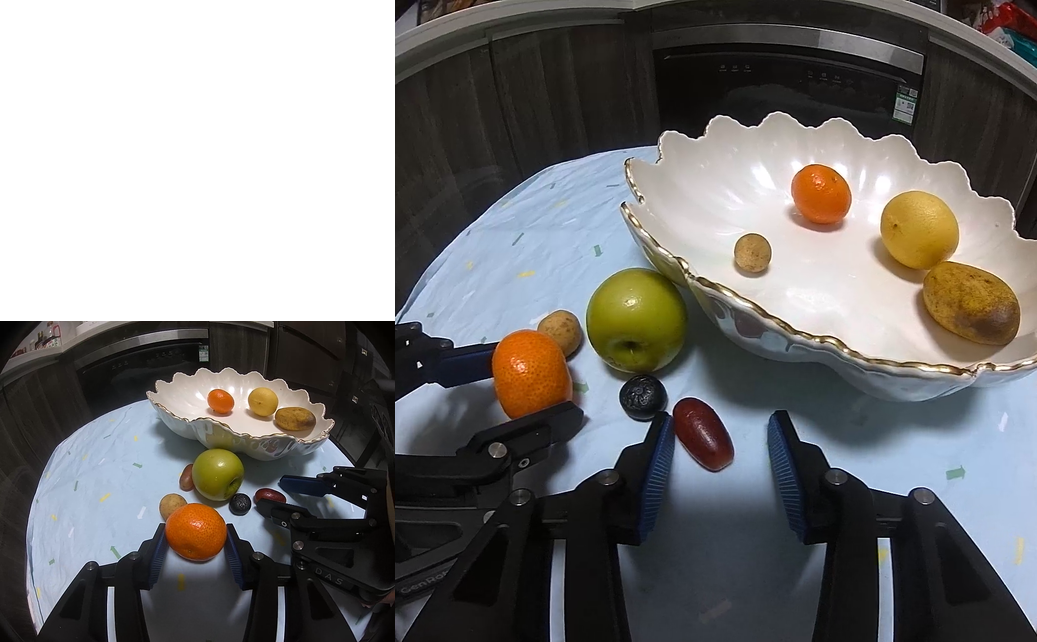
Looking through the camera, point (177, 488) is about sixteen centimetres away.
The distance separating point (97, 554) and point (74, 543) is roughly four centimetres.
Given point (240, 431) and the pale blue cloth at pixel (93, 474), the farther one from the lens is point (240, 431).
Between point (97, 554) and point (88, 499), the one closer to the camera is point (97, 554).
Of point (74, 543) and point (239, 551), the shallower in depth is point (239, 551).
